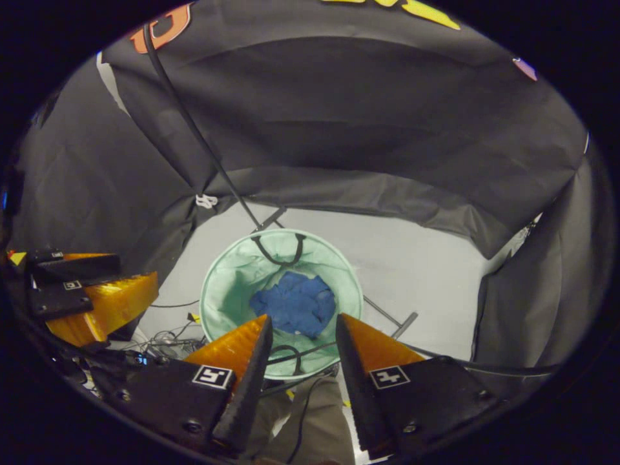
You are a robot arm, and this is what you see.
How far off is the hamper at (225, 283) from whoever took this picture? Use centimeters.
53.9 centimeters
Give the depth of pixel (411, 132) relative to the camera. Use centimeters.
57.7 centimeters
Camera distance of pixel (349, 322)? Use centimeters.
13.5 centimeters
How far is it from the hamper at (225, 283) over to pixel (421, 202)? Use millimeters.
883 millimeters
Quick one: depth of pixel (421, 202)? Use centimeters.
85.7 centimeters
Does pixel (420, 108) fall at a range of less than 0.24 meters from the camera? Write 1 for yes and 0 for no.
0
